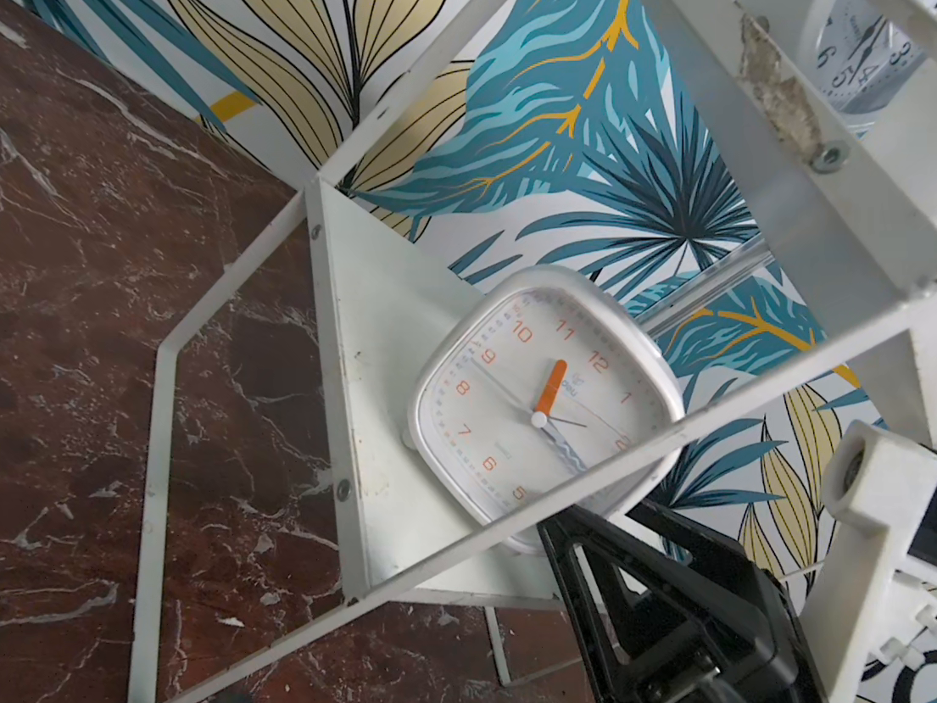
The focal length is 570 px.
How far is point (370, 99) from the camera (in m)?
0.573
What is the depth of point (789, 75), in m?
0.142
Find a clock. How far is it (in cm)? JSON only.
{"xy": [549, 384], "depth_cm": 21.8}
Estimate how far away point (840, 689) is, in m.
0.187
